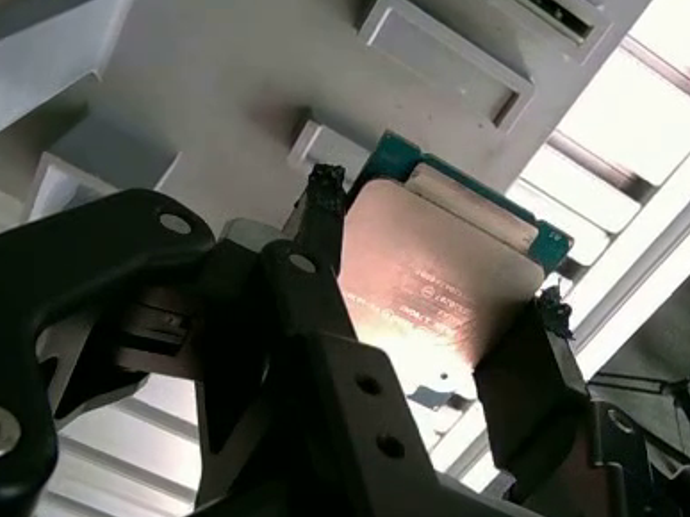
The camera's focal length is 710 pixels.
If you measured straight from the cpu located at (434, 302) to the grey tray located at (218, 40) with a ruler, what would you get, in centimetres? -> About 13.6 centimetres, straight-line.
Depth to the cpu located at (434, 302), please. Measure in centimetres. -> Maybe 14.8 centimetres.
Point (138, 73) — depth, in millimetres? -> Close to 247 millimetres.
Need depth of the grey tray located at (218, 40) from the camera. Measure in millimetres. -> It's about 240 millimetres away.
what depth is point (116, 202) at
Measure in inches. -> That's 4.2 inches.
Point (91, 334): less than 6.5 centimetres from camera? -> No
